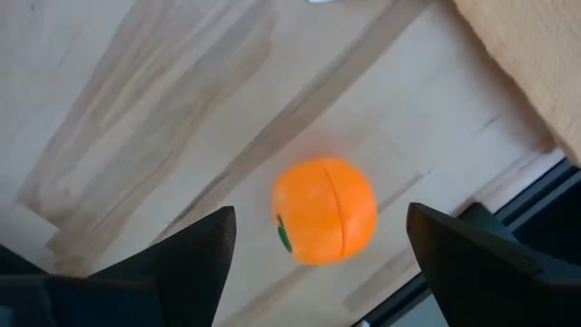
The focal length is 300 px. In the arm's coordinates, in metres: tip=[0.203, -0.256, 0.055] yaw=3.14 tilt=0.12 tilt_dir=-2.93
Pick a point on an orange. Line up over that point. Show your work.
Orange: pixel (324, 222)
Where the gripper would land: (311, 195)
Gap right in the picture ≈ 0.005 m
Gap up in the picture ≈ -0.011 m
Picture right, in the arm's axes = (cos(yaw), sin(yaw)) = (cos(3.14), sin(3.14)) = (-1.000, 0.002)
Picture up, in the arm's axes = (-sin(yaw), cos(yaw)) = (-0.002, -1.000)
Move = gap right × picture right + gap up × picture up = 0.005 × (-1.000, 0.002) + (-0.011) × (-0.002, -1.000) = (-0.005, 0.011) m
Target = tip + move = (0.203, -0.256) + (-0.005, 0.011) = (0.198, -0.245) m
Distance to move = √((-0.005)² + 0.011²) = 0.012 m
Already lined up (within 0.02 m)? 0.012 < 0.02, so yes
